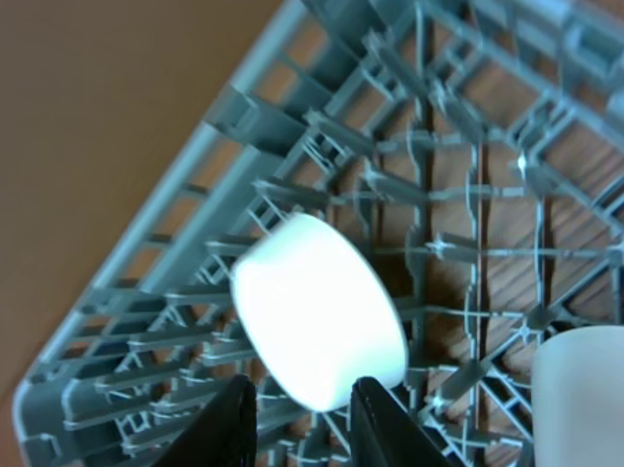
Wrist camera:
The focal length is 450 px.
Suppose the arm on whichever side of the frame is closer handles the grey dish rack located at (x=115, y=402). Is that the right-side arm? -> No
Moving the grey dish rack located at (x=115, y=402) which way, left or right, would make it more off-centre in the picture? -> Left
